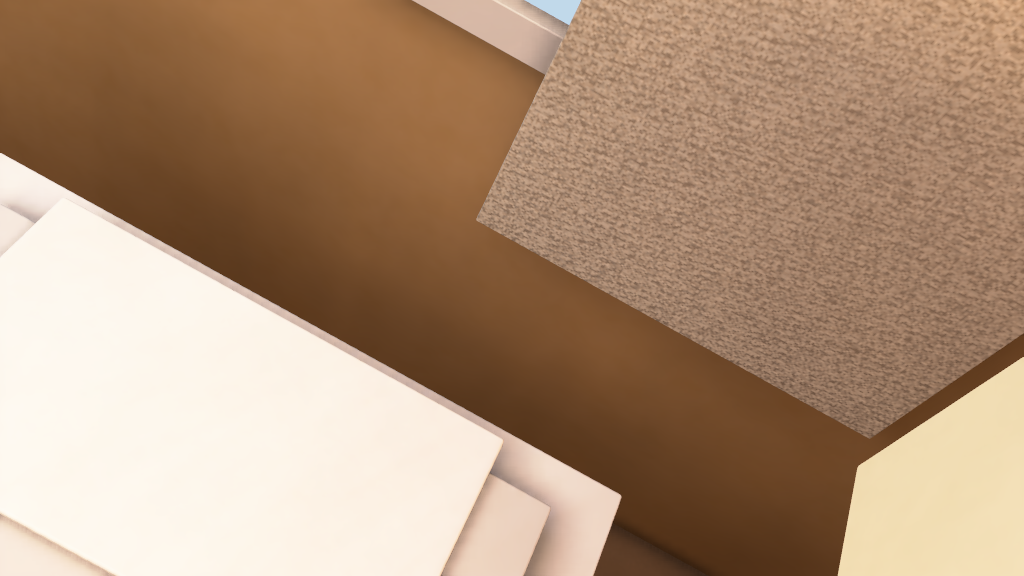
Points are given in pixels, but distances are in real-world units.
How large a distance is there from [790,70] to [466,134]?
16.94 inches

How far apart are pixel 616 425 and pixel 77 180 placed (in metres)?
0.91

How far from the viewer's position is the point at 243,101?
3.998ft

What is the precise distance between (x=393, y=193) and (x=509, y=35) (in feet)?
1.17

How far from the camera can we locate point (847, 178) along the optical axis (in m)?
0.84

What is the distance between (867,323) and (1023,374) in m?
0.59

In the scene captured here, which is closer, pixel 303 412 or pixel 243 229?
pixel 303 412

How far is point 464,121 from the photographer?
43.30 inches

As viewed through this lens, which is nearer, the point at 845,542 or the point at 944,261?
the point at 845,542

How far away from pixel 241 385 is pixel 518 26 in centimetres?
53.6

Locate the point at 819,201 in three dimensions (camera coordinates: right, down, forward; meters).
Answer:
(0.277, -0.078, 0.867)

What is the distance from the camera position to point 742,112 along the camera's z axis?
2.728 ft

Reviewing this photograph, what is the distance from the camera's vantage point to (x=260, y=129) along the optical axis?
124.4cm

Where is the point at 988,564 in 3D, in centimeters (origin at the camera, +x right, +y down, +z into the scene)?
(16.6, 9.6, 33.5)

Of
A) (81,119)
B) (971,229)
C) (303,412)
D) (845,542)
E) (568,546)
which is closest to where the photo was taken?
(845,542)

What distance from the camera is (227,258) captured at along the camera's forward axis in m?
1.49

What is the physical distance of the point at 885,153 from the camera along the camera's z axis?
80.7 cm

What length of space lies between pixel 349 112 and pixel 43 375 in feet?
2.40

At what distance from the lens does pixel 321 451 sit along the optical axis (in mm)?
499

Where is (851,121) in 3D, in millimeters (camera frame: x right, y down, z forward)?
(281, -138, 798)

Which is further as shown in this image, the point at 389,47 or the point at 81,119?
the point at 81,119

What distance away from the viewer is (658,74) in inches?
32.93

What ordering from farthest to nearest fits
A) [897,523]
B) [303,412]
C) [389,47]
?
1. [389,47]
2. [303,412]
3. [897,523]
